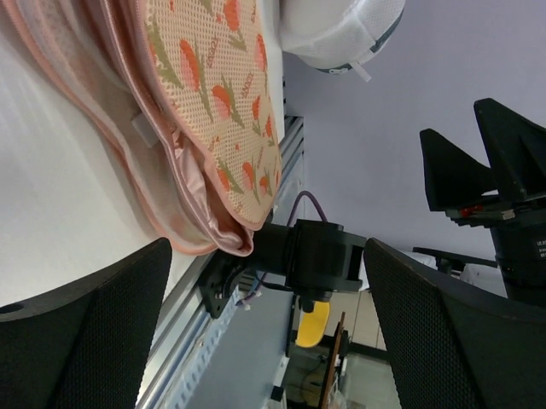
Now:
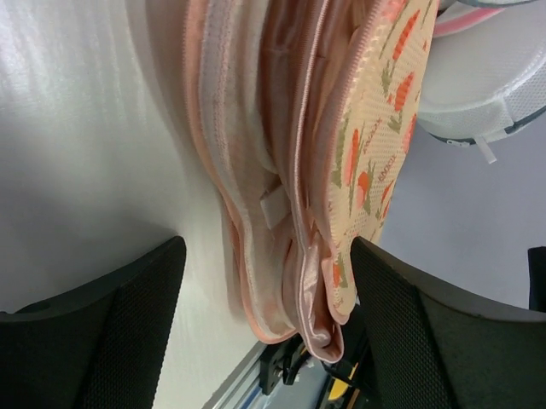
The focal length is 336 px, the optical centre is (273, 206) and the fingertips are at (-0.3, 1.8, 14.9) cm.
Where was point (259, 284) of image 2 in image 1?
[157, 197]
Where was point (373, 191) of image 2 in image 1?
[239, 106]
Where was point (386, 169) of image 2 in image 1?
[247, 86]
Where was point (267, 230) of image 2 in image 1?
[148, 148]
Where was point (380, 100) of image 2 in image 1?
[206, 19]
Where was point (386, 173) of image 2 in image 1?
[248, 89]
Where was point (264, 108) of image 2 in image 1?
[94, 31]
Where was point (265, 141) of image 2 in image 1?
[106, 61]
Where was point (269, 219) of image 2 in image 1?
[146, 138]
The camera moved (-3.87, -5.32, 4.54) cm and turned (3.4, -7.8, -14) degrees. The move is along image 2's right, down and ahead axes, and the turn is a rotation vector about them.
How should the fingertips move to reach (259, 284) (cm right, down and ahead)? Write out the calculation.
Match in image 1: (157, 197)
Lens distortion: small
Corrected for the turn = (157, 197) rotated by (-3.4, 7.8, 14) degrees = (209, 195)
Disparity in y = 195 − 284 = -89 px
Pixels from centre = 195 − 206 = -11 px
Depth = (focal length × move down − pixels from centre × move ahead) ÷ disparity = (336 × (-5.32) − (-11) × 4.54) ÷ (-89) = (-1787.52 − (-49.94)) ÷ (-89) = -1737.58 ÷ (-89) = 19.5 cm
Right of the camera = (x − centre x) × depth ÷ focal length = (259 − 273) × 19.5 ÷ 336 = -0.8 cm
Down from the camera = (y − centre y) × depth ÷ focal length = (284 − 206) × 19.5 ÷ 336 = 4.5 cm
From the fingertips = (right, down, depth) − fingertips = (-0.8, 4.5, 19.5) − (-0.3, 1.8, 14.9) = (-0.5, 2.7, 4.6) cm
If I closed now, would that point be between the fingertips? no
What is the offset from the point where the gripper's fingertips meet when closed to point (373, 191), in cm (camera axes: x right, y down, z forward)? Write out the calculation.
Match in image 1: (239, 106)
Lens distortion: small
Corrected for the turn = (239, 106) rotated by (-3.4, 7.8, 14) degrees = (307, 128)
Disparity in x = 307 − 373 = -66 px
Pixels from centre = 307 − 273 = 34 px
Depth = (focal length × move right − pixels from centre × move ahead) ÷ disparity = (336 × (-3.87) − 34 × 4.54) ÷ (-66) = (-1300.32 − 154.36) ÷ (-66) = -1454.68 ÷ (-66) = 22.0 cm
Right of the camera = (x − centre x) × depth ÷ focal length = (373 − 273) × 22.0 ÷ 336 = 6.5 cm
Down from the camera = (y − centre y) × depth ÷ focal length = (191 − 206) × 22.0 ÷ 336 = -1.0 cm
From the fingertips = (right, down, depth) − fingertips = (6.5, -1.0, 22.0) − (-0.3, 1.8, 14.9) = (6.8, -2.8, 7.1) cm
If I closed now, would that point be between the fingertips? no
